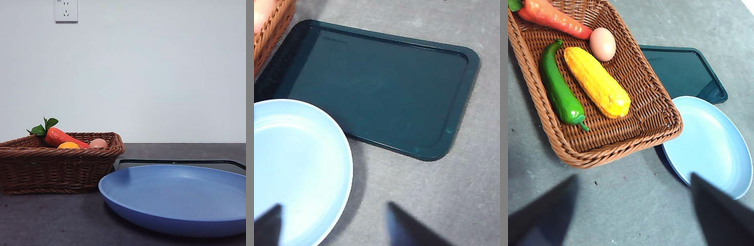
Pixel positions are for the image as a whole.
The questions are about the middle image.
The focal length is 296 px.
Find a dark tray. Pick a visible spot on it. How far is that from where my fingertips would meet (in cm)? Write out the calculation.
Where the fingertips would meet: at (336, 211), depth ≈ 12.3 cm
Dark tray: at (371, 84), depth ≈ 37.4 cm
Ahead = object depth − fingertip depth = 37.4 − 12.3 = 25.1 cm
Right of the fingertips ≈ 4.7 cm
Down from the fingertips ≈ -10.0 cm
Distance = √(ahead² + right² + down²) = √(25.1² + 4.7² + (-10.0)²) = 27.4 cm
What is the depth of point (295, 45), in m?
0.429
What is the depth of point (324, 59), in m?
0.409
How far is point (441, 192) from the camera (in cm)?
29.8
